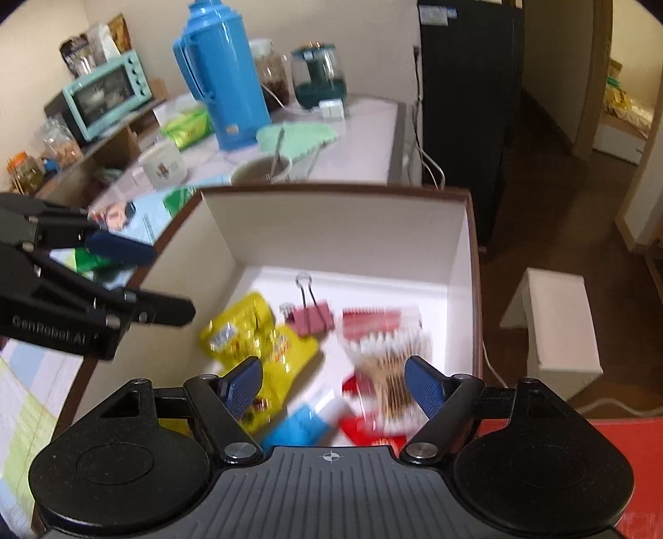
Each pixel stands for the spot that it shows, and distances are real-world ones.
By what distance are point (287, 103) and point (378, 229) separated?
0.655m

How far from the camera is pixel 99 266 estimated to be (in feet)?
1.232

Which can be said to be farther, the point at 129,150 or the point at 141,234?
the point at 129,150

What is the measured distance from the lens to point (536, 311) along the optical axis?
707 millimetres

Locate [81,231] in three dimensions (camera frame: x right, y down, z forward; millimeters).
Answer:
(-164, -37, 154)

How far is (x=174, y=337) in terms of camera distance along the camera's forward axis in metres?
0.259

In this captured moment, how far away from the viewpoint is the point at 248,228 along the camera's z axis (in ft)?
0.985

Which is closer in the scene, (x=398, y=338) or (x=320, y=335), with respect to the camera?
(x=398, y=338)

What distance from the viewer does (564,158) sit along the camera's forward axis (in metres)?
1.696

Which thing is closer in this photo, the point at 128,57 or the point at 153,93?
the point at 128,57

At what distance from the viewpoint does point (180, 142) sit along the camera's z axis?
649mm

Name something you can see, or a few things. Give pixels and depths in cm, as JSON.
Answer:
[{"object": "white stool", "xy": [554, 319], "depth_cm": 68.1}, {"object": "blue tube", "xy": [302, 425], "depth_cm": 21.5}, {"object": "pink binder clip", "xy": [310, 317], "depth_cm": 27.6}]

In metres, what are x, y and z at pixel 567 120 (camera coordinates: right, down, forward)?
(1.966, -1.389, 1.723)

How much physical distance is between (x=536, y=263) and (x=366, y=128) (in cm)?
109.2

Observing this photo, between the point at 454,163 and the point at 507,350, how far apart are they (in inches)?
26.77

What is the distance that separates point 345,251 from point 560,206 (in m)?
1.776

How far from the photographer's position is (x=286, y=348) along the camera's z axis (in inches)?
10.35

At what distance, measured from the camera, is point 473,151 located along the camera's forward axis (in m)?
0.824
